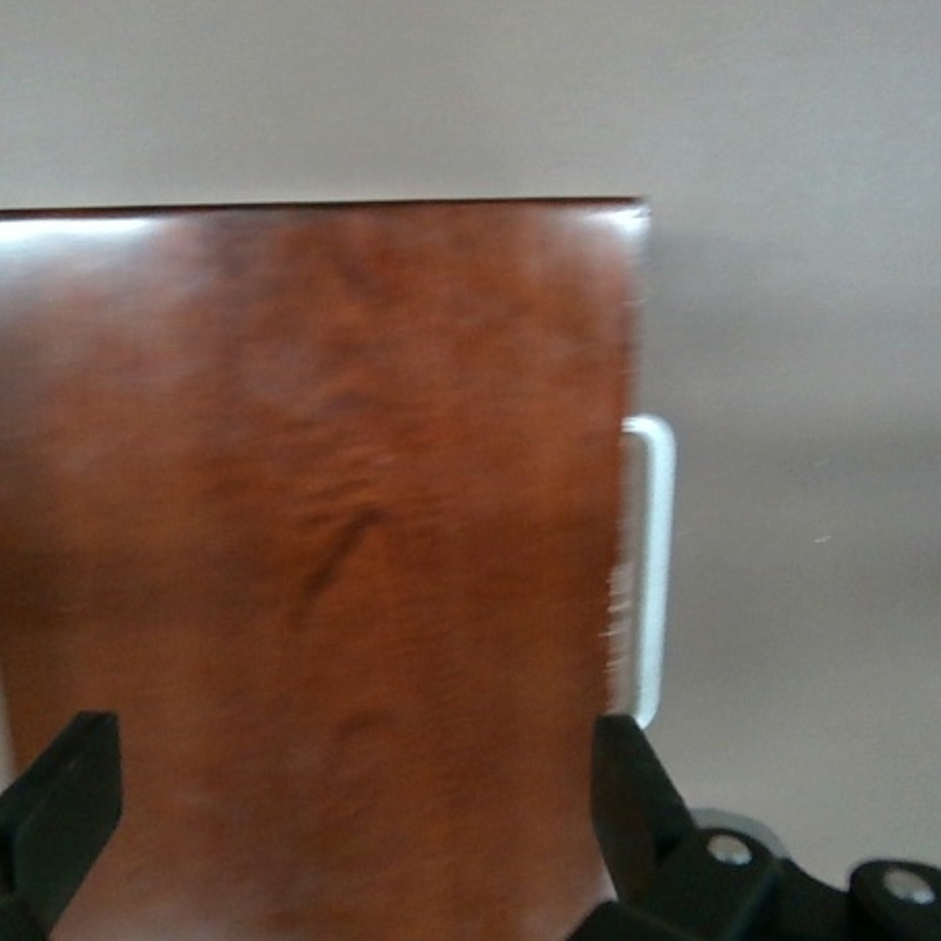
**Do we move right or left to line up with the box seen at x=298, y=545?**
left

**Compute the distance along the gripper's forward axis from the finger tips to the box. Measure in m.**
0.152 m

